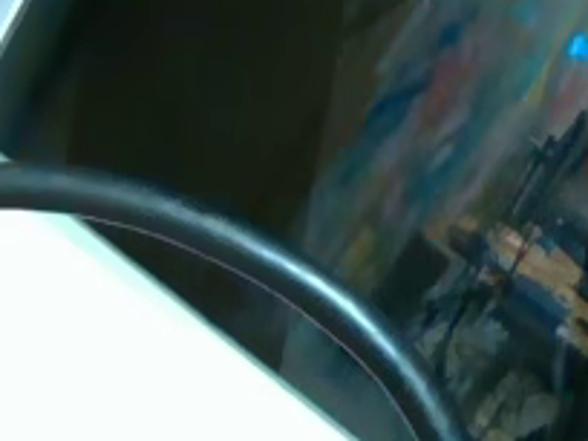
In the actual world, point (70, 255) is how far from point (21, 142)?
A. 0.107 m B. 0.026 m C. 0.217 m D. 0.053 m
A
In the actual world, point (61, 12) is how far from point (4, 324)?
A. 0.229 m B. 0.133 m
A
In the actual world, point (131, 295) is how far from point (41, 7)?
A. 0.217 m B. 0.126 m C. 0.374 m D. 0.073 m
A
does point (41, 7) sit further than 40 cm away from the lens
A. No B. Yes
B
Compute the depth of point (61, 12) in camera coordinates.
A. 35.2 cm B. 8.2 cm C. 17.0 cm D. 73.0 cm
D
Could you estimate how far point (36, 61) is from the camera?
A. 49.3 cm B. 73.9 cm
B
